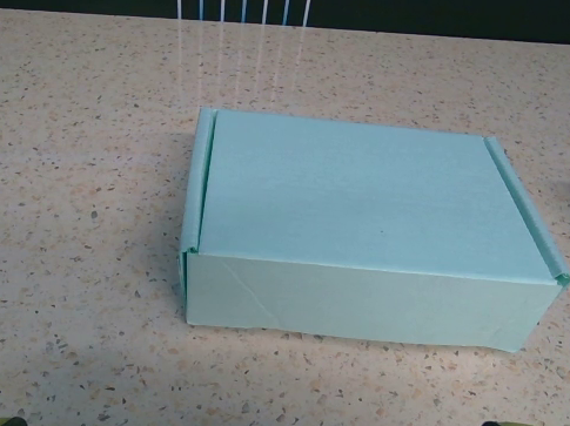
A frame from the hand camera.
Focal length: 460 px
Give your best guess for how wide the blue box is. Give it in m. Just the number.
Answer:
0.153
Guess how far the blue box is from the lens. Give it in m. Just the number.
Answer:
0.183
